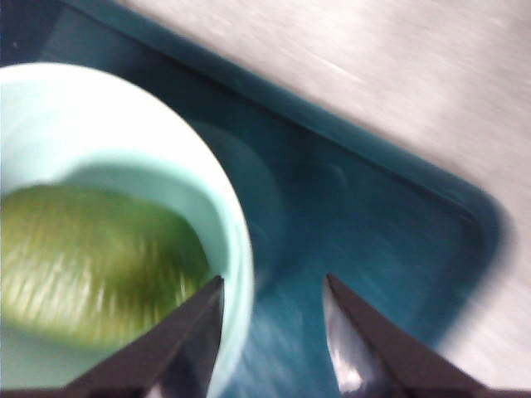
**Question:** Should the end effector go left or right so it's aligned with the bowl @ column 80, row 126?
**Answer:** Left.

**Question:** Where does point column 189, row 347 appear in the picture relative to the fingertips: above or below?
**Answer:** Below.

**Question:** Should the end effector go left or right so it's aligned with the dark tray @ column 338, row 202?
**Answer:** Right.

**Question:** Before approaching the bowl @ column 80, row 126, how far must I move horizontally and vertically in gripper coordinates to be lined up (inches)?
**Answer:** Left: 2.6 inches / up: 1.9 inches.

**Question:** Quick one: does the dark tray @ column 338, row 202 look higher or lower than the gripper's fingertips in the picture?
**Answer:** Higher.

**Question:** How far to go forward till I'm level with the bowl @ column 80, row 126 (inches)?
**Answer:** ~0.9 inches.

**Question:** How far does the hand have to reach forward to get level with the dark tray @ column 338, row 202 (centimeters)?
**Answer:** ~4.1 centimeters.

